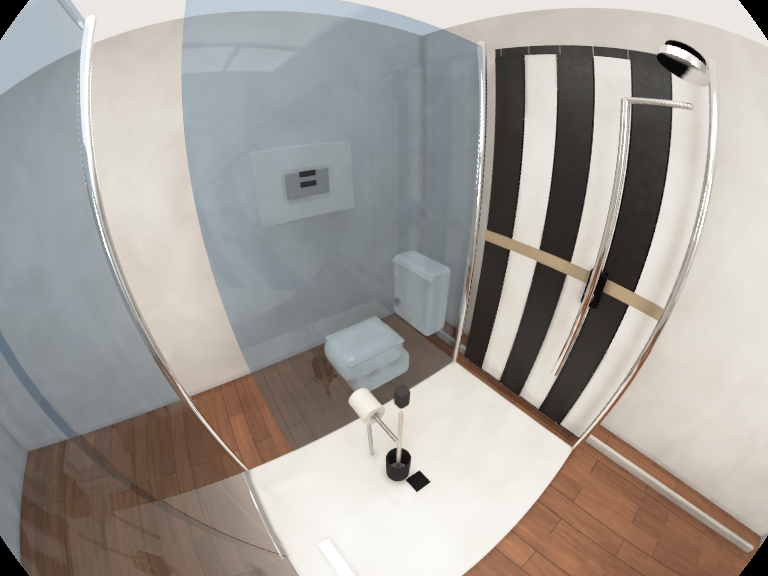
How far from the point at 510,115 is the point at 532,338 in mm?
1338

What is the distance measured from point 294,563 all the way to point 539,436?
5.236 feet

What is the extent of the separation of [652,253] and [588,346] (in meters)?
0.637

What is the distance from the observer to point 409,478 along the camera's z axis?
125.8cm

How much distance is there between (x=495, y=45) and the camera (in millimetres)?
1230

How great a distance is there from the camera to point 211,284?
1601 millimetres

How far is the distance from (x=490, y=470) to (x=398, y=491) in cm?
53.7

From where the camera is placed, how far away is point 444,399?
5.724ft

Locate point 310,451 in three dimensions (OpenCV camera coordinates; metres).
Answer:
(-0.439, 0.976, 1.406)

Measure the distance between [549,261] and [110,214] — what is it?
254.8 centimetres

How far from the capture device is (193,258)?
4.792 ft

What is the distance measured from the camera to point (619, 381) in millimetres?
1074

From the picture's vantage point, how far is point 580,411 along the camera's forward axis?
1.325 metres

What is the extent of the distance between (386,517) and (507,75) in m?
2.420

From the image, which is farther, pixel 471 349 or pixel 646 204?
pixel 471 349

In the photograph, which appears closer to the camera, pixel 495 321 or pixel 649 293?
pixel 649 293

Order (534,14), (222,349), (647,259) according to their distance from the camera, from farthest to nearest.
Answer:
(222,349), (534,14), (647,259)

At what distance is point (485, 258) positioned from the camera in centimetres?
170.2

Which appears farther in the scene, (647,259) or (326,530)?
(326,530)

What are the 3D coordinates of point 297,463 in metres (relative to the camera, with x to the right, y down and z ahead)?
(-0.504, 1.023, 1.327)

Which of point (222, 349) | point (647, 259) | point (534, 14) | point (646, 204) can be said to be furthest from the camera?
point (222, 349)

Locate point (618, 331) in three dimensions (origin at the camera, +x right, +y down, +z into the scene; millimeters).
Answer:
(1213, 225, 1050)

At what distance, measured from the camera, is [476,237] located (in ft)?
5.104
